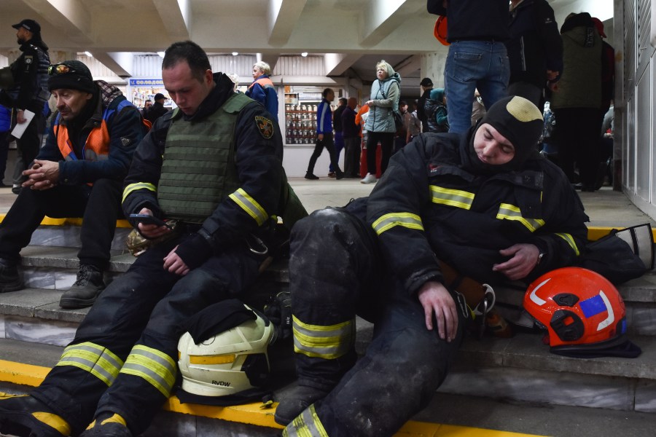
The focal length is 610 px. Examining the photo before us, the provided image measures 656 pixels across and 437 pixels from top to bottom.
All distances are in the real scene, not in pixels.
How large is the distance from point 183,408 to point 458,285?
1147mm

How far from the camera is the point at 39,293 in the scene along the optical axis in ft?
11.2

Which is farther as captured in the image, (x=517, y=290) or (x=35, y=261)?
(x=35, y=261)

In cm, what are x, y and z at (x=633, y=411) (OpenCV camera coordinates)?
(111, 70, 219)

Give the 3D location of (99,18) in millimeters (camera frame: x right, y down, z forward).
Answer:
(-4470, -3914, 11836)

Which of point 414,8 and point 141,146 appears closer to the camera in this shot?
point 141,146

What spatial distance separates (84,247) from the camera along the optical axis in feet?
10.1

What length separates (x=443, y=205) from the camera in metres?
2.34

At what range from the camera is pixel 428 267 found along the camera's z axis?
2037 mm

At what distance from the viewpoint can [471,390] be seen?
2.35 meters

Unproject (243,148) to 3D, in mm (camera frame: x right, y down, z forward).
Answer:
(-386, -316, 2750)

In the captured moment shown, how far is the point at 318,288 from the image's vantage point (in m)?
2.04

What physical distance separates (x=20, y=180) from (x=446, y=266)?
17.4 ft

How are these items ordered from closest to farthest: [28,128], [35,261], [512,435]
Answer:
1. [512,435]
2. [35,261]
3. [28,128]

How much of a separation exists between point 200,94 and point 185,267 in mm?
816

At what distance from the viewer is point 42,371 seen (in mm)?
2686

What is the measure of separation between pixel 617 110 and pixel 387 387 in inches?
214

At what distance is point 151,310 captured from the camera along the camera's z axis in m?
2.64

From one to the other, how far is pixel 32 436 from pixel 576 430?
6.23ft

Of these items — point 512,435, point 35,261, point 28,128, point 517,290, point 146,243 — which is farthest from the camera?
point 28,128

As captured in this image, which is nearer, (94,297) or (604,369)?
(604,369)

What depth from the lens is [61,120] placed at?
344 centimetres

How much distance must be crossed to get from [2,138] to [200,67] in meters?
5.96
